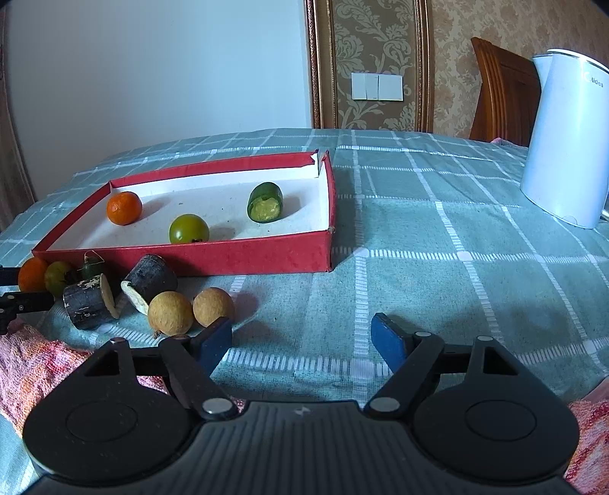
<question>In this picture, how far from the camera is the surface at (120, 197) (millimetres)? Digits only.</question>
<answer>278</answer>
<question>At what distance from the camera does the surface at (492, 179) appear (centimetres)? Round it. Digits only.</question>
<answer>35</answer>
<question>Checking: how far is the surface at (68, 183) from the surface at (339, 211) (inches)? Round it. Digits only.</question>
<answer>27</answer>
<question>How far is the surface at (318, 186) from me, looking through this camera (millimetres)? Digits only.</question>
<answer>329</answer>
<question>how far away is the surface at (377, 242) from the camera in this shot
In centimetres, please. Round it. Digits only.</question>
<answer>24</answer>
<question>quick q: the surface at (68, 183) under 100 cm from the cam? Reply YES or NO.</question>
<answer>YES</answer>
